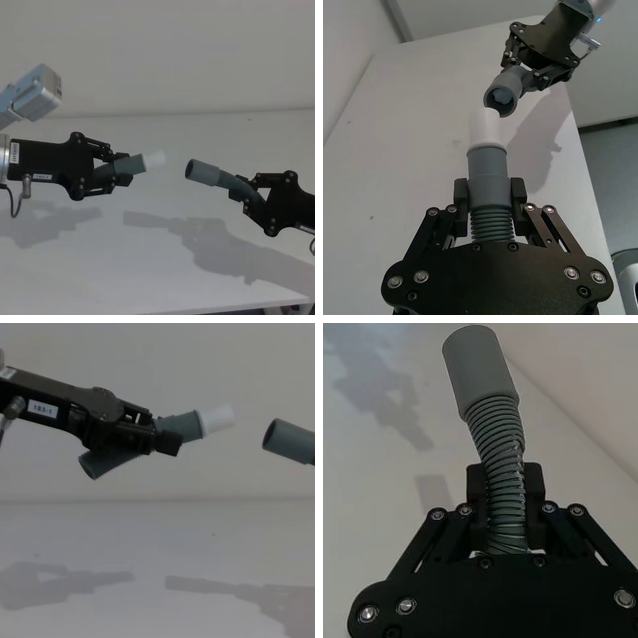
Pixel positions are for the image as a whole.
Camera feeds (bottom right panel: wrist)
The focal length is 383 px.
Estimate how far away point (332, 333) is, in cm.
54.5
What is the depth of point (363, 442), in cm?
39.4
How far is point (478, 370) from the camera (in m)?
0.177
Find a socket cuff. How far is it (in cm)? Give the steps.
Location: (479, 368)
Edges: (450, 379), (504, 360)
Apparent size = √((504 − 450)² + (379 − 360)²) = 57 px
Real size ≈ 2.8 cm
Depth = focal length × real size ÷ apparent size = 383 × 2.8 ÷ 57 = 18.8 cm
